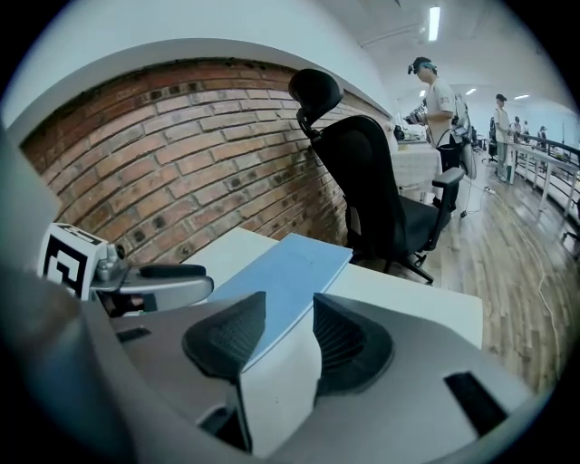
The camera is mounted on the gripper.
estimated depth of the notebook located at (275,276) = 21 cm
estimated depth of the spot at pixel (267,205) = 58 cm
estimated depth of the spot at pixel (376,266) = 94 cm
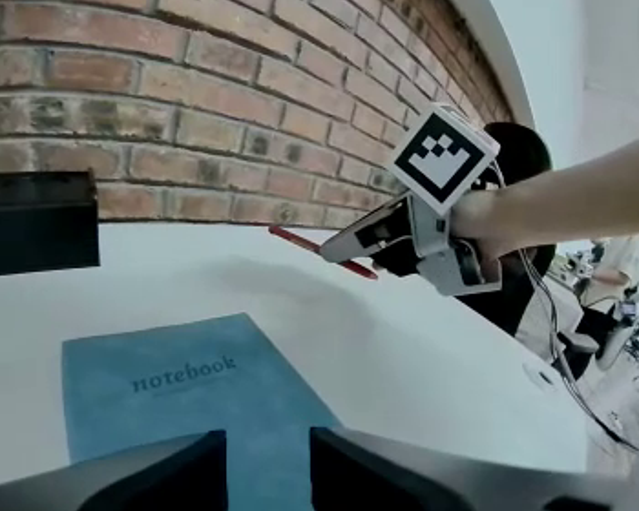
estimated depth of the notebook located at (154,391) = 13 cm
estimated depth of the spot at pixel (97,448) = 8 cm
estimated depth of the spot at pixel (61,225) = 19 cm
